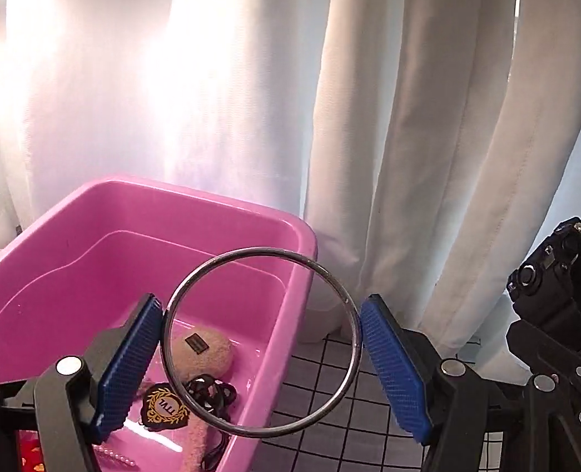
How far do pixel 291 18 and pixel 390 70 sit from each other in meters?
0.081

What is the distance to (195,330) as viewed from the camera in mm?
360

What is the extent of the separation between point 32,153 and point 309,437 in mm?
408

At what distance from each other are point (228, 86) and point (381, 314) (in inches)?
8.39

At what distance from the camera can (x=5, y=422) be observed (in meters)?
0.053

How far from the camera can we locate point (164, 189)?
0.316m

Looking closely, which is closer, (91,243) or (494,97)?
(494,97)

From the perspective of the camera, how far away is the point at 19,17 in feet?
0.589

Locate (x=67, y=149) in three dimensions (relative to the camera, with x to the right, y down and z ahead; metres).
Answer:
(-0.231, -0.087, 0.292)

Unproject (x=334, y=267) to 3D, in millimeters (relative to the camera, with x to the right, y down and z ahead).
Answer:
(44, 31, 337)

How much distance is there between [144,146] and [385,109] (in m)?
0.279

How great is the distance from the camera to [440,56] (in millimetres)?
205

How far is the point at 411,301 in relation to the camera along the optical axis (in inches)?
14.48

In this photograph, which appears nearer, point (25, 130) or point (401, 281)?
point (25, 130)

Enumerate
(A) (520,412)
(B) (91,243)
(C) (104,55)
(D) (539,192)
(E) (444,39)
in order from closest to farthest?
(A) (520,412) → (E) (444,39) → (D) (539,192) → (C) (104,55) → (B) (91,243)

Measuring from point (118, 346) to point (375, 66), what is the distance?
8.99 inches

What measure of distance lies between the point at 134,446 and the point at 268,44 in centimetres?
38.7

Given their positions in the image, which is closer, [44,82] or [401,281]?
[44,82]

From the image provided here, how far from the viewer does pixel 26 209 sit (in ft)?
1.395

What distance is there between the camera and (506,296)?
38.7 centimetres

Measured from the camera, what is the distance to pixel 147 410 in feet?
0.973

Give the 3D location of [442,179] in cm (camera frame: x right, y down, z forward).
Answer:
(13.3, -4.6, 27.4)

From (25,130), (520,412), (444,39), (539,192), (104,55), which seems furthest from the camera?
(104,55)
